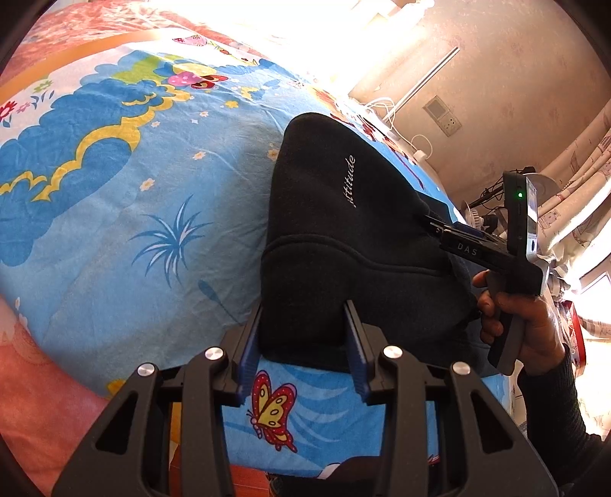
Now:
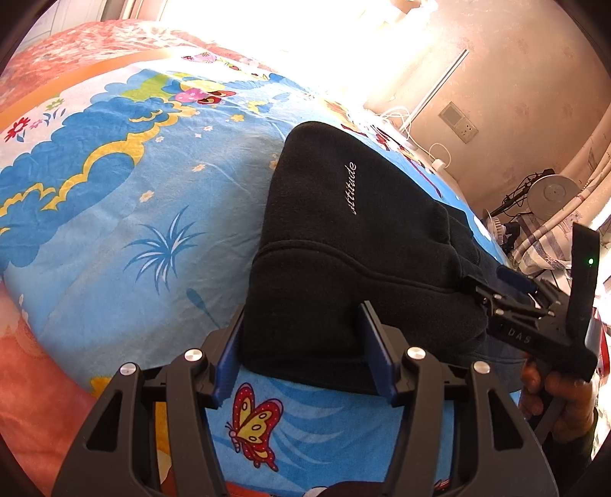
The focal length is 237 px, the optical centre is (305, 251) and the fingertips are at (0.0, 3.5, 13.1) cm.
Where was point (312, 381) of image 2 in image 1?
[320, 365]
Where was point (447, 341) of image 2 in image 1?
[435, 327]
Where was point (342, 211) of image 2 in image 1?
[343, 206]
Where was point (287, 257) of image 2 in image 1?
[299, 251]
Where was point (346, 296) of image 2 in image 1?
[352, 286]
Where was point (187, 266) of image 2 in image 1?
[196, 257]
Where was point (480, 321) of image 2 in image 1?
[464, 307]
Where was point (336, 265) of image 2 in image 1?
[342, 258]
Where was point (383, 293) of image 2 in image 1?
[383, 282]
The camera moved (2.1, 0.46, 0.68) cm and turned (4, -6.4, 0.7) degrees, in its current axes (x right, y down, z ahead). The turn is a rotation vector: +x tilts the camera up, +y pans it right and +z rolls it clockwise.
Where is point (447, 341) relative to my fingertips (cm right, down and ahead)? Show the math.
Match in image 1: (435, 327)
Lens distortion: too large to triangulate
Estimated depth ≈ 14.1 cm
Right of the camera ≈ 10.4 cm
Down from the camera ≈ 6.6 cm
From the fingertips = (right, down, depth) - fingertips = (10.4, 6.6, 14.1) - (0.0, 3.5, 13.1) = (10.4, 3.1, 1.0) cm
Is that point where the fingertips would close? no
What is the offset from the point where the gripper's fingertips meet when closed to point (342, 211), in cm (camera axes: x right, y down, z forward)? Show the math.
Match in image 1: (343, 206)
Lens distortion: small
Without the rotation = (343, 206) rotated by (-4, 6.4, -0.7) degrees = (370, 221)
Parallax in x = 370 - 342 = 28 px
Pixels from centre = 370 - 305 = 65 px
Depth = (focal length * move right - pixels from centre * move ahead) / parallax = (237 * 2.1 - 65 * 0.68) / 28 = (497.7 - 44.2) / 28 = 453.5 / 28 = 16.2 cm
Right of the camera = (x - centre x) * depth / focal length = (342 - 305) * 16.2 / 237 = 2.5 cm
Down from the camera = (y - centre y) * depth / focal length = (211 - 251) * 16.2 / 237 = -2.7 cm
From the fingertips = (right, down, depth) - fingertips = (2.5, -2.7, 16.2) - (0.0, 3.5, 13.1) = (2.5, -6.2, 3.1) cm
Is that point where the fingertips would close? no
